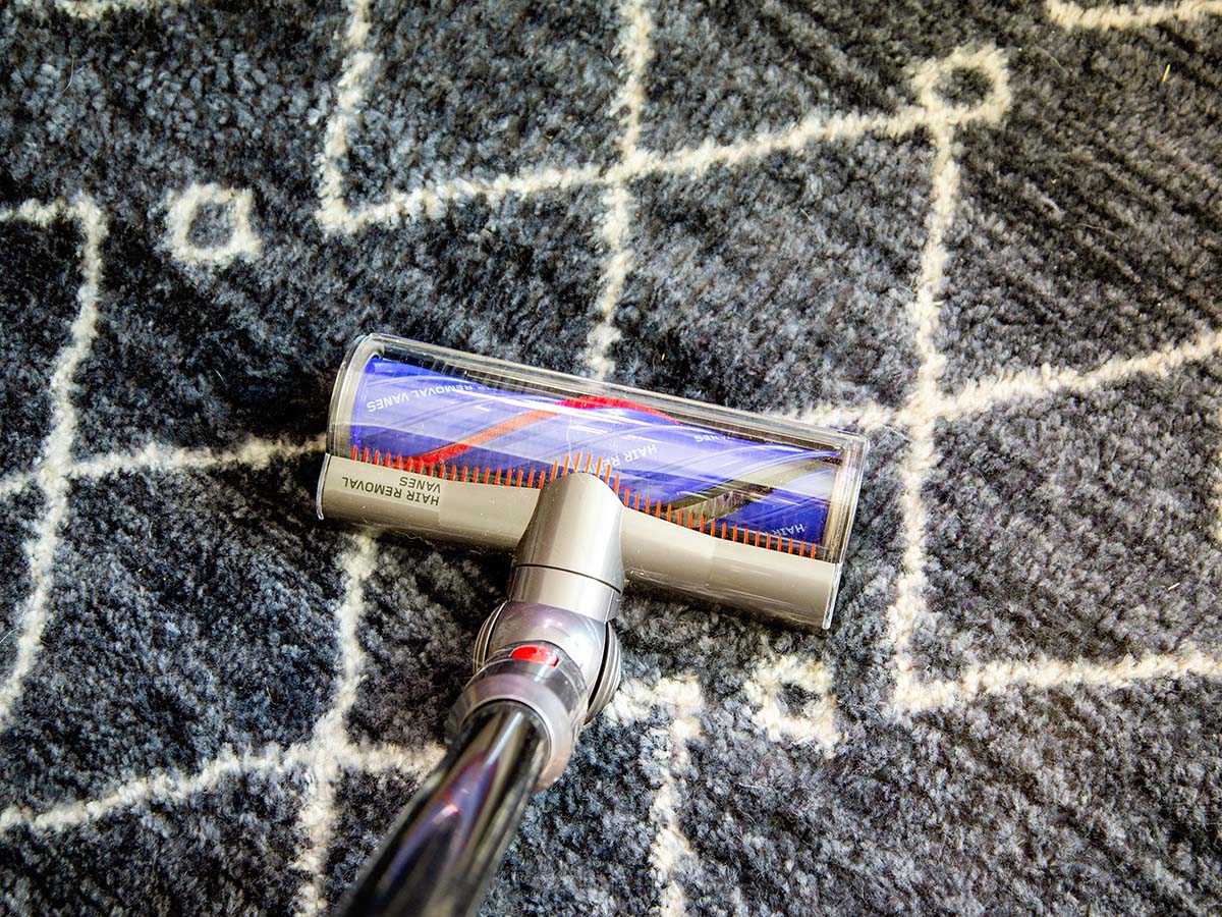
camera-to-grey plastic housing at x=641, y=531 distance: 70.9 cm
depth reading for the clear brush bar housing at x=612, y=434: 71.9 cm
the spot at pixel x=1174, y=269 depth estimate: 76.9 cm
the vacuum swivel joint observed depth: 68.7 cm
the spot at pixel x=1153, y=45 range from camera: 77.7 cm
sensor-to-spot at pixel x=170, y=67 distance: 78.9 cm
